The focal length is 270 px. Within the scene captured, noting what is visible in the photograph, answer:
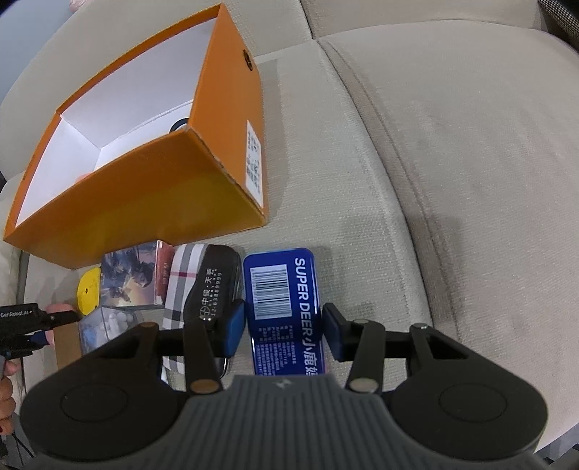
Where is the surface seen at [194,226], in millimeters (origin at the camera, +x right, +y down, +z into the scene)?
(-69, -12, 204)

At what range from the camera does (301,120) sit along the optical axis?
242 millimetres

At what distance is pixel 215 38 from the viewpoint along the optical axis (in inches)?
6.25

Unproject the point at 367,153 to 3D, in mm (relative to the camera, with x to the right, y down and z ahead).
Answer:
(72, -75, 209)

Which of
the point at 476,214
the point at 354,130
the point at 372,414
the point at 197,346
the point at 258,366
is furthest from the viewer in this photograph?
the point at 354,130

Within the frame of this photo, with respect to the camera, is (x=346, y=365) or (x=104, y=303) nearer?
(x=346, y=365)

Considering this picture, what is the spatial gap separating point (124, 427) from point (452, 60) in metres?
0.394

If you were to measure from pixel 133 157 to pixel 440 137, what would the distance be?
0.231 m

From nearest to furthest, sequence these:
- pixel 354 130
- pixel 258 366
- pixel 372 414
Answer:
pixel 372 414 → pixel 258 366 → pixel 354 130

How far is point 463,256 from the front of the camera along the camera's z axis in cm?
15.5

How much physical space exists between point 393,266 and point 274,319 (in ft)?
0.312

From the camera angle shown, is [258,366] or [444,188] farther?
[444,188]

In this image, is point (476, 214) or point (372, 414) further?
point (476, 214)

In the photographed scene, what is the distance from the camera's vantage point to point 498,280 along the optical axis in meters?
0.140

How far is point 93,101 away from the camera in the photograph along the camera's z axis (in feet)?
0.892

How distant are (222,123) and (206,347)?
13.5cm

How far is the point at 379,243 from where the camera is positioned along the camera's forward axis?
0.588 feet

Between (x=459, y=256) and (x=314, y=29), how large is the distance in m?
0.384

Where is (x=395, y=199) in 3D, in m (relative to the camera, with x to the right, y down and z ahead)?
(0.086, -0.032, 0.188)

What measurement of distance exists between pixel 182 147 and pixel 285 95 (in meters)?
0.190

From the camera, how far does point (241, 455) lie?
36 mm

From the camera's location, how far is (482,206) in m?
0.160

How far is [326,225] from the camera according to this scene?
0.194 meters
